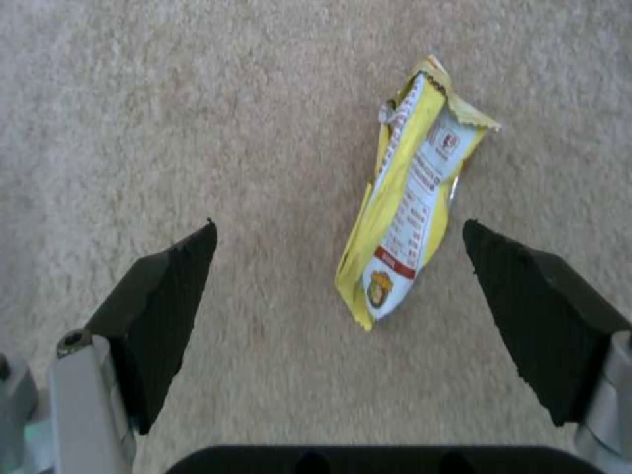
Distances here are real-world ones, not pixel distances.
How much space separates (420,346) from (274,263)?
8.4 cm

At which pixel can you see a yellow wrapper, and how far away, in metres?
(408, 210), 0.152 metres

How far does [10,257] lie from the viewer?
8.46 inches

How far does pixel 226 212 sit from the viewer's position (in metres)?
0.188

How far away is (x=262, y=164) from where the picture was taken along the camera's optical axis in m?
0.187

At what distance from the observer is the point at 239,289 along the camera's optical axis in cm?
18.1

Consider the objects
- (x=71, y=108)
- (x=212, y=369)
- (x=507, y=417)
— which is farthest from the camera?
(x=71, y=108)

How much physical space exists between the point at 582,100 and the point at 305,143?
0.467ft

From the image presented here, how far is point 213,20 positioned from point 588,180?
22.3cm

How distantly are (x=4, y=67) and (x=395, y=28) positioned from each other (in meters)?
0.285

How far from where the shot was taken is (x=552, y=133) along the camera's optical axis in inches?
6.21

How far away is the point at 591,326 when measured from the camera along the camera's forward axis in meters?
0.071

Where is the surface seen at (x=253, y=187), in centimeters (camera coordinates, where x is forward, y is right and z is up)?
(18.6, -3.8, 2.1)

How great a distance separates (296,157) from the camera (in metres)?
0.183

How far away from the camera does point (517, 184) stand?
158mm

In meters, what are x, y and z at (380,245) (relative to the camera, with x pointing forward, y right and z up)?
(0.153, 0.030, -0.003)

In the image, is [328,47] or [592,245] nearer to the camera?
[592,245]

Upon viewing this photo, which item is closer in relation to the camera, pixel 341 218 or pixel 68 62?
pixel 341 218
